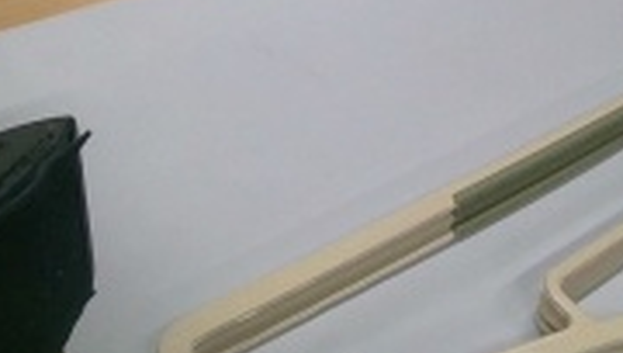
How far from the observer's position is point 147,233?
322 millimetres

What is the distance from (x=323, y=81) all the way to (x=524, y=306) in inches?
6.45

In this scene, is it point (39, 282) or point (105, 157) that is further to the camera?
point (105, 157)

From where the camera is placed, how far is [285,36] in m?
0.431

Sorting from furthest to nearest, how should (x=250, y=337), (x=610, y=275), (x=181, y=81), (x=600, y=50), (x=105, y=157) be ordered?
(x=600, y=50)
(x=181, y=81)
(x=105, y=157)
(x=610, y=275)
(x=250, y=337)

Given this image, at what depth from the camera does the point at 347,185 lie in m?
0.347

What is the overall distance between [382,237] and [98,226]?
119 millimetres

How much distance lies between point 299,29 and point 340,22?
0.026 metres

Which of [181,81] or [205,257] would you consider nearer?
[205,257]

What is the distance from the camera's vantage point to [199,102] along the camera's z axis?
0.385m

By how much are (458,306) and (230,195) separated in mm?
111

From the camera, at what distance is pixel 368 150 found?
1.196ft

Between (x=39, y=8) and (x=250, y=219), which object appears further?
(x=39, y=8)

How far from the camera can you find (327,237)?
1.064 feet

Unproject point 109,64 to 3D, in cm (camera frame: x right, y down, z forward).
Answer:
(-10.8, -6.1, 40.6)

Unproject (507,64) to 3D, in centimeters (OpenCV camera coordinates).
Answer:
(11.3, -6.5, 42.2)

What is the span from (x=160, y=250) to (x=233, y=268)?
3.1 centimetres

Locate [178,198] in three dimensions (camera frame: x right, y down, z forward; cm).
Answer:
(-5.8, 0.9, 33.6)

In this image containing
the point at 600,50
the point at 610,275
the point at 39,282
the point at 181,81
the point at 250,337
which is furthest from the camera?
the point at 600,50

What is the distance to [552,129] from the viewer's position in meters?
0.382

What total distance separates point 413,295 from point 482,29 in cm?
20.8

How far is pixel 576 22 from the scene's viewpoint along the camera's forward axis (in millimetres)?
459

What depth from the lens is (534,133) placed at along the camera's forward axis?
378 mm
